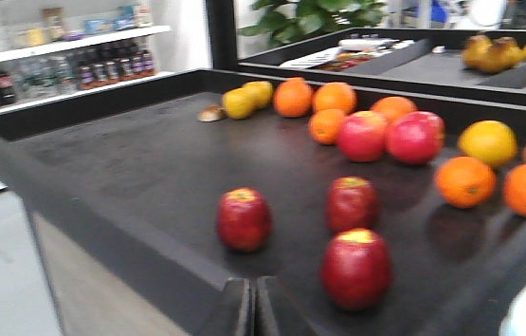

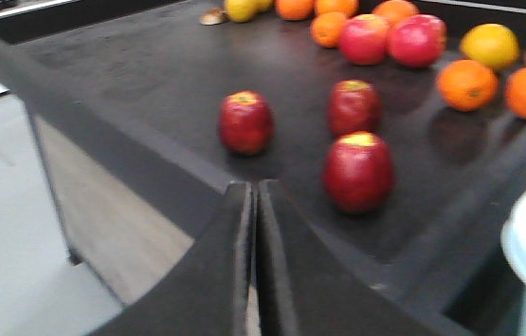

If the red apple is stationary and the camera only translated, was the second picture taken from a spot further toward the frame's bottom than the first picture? Yes.
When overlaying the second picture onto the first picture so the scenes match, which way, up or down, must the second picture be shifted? Down.
